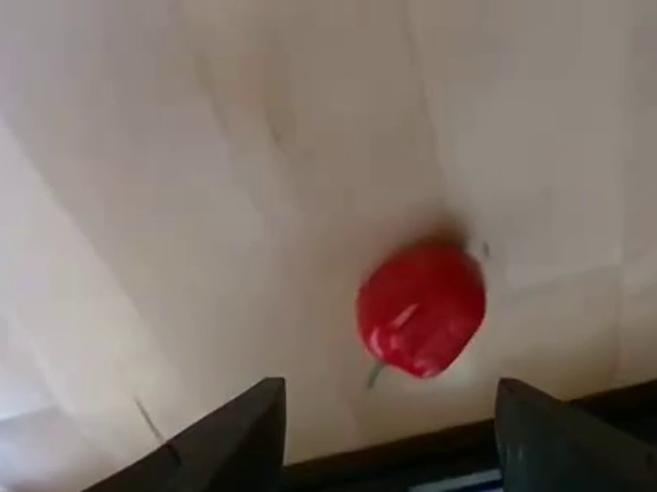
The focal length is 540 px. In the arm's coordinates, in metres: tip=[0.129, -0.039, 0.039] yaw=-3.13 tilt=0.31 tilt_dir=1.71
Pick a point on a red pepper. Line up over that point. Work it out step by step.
Red pepper: pixel (421, 311)
Spot straight below the gripper: (380, 282)
Offset right in the image ≈ 0.010 m
Offset up in the image ≈ -0.004 m
Image right, in the arm's axes = (cos(yaw), sin(yaw)) = (cos(-3.13), sin(-3.13)) = (-1.000, -0.012)
Image up, in the arm's axes = (-sin(yaw), cos(yaw)) = (0.012, -1.000)
Move = offset right × image right + offset up × image up = 0.010 × (-1.000, -0.012) + (-0.004) × (0.012, -1.000) = (-0.010, 0.004) m
Goal = tip + move = (0.129, -0.039) + (-0.010, 0.004) = (0.119, -0.035) m
Length of the move = √((-0.010)² + 0.004²) = 0.011 m
Already lined up (within 0.02 m)? 0.011 < 0.02, so yes
